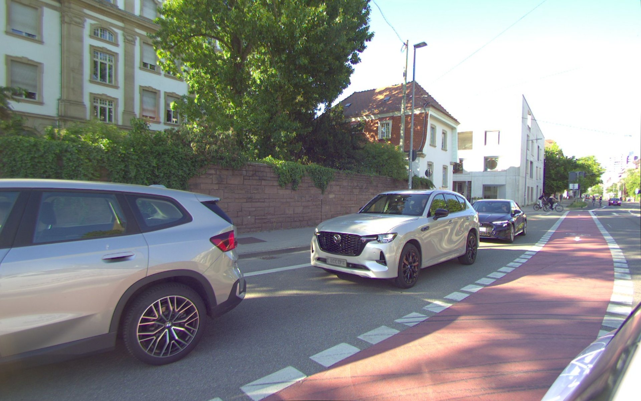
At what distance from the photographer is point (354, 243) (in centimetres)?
576

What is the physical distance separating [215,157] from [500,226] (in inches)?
372

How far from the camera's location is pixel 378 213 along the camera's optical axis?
21.0 ft

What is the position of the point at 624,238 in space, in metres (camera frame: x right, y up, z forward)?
(10.95, -1.41, 11.76)

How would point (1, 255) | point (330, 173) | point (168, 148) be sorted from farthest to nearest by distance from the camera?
1. point (330, 173)
2. point (168, 148)
3. point (1, 255)

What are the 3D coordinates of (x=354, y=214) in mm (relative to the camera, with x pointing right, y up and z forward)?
(729, -336, 6387)

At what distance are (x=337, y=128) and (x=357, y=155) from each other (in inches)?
79.6

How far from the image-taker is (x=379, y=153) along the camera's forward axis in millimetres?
20211

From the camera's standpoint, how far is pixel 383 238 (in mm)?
5370

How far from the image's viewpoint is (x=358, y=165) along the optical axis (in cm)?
1853

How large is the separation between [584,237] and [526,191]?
3663cm

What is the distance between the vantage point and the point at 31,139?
7.87m

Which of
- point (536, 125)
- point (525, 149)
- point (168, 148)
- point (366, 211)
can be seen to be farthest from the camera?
point (536, 125)

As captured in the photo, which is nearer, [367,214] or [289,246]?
[367,214]

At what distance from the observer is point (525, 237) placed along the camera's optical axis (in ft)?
38.8

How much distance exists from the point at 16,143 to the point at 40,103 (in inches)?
868

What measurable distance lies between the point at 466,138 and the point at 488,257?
41.7 metres

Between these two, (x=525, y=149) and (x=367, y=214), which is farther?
(x=525, y=149)

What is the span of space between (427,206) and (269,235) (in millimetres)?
6045

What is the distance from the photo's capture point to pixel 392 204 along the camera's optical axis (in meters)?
8.16

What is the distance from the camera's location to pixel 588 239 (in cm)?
1133

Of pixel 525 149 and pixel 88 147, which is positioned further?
pixel 525 149

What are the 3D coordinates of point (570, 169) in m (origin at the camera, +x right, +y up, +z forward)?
(49.70, 5.10, 64.77)
